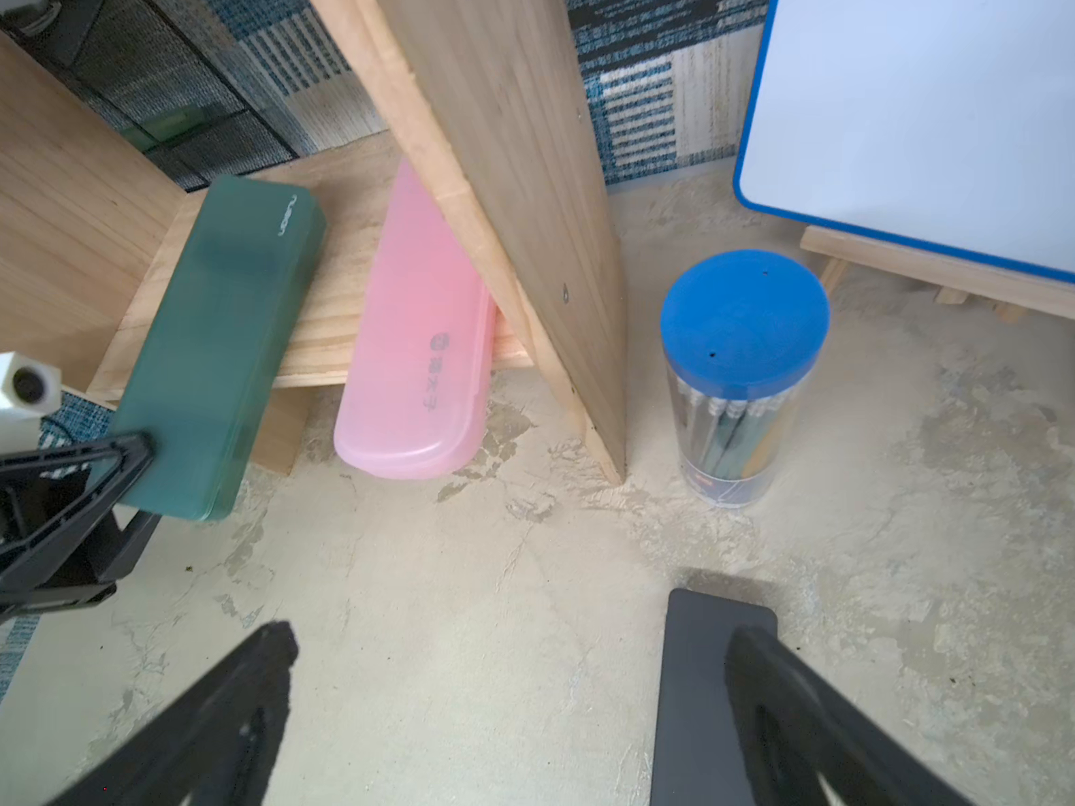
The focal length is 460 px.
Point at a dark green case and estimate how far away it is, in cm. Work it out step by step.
Position in the image: (196, 395)
Endpoints: (155, 511), (270, 183)
Span in the image = √((270 - 155)² + (511 - 183)²) = 348 px
Physical span ≈ 20.8 cm
Depth = focal length · physical span / span in the image = 460 · 20.8 / 348 = 27.5 cm
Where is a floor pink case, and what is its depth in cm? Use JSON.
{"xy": [410, 424], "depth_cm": 21.0}
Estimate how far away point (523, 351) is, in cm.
22.9
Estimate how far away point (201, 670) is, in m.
0.472
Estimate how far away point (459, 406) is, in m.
0.205
